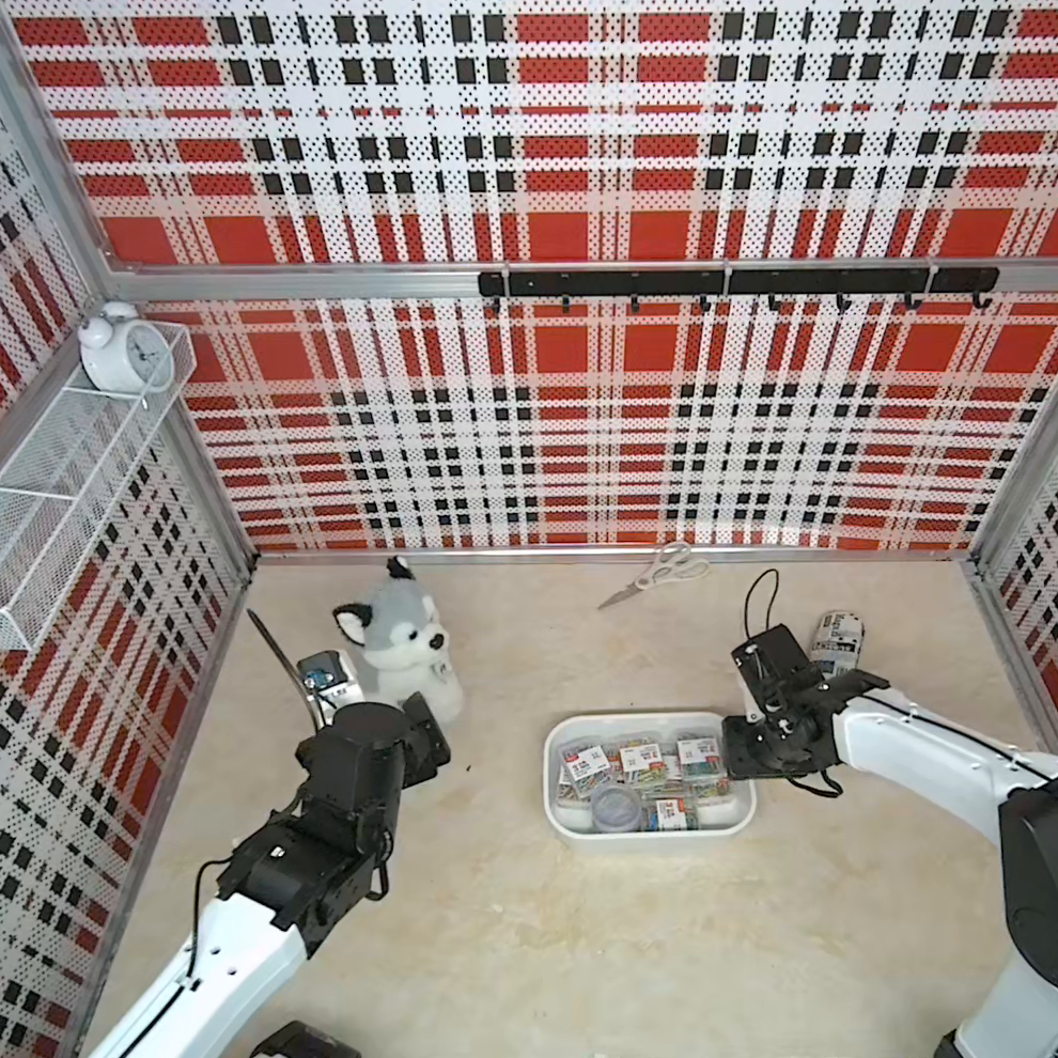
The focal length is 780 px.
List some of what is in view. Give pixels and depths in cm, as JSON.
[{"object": "white handled scissors", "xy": [673, 560], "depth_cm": 122.6}, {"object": "white alarm clock", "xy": [120, 353], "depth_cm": 81.1}, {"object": "white wire mesh shelf", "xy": [2, 582], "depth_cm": 69.5}, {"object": "black hook rail", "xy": [700, 283], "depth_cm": 90.4}]
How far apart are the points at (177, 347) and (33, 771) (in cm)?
48.3
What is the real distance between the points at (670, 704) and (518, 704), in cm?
20.7
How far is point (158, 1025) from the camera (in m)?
0.453
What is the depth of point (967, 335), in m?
1.002
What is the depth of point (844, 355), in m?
1.027
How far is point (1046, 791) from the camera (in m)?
0.507
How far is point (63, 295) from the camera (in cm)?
86.3
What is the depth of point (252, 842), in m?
0.549
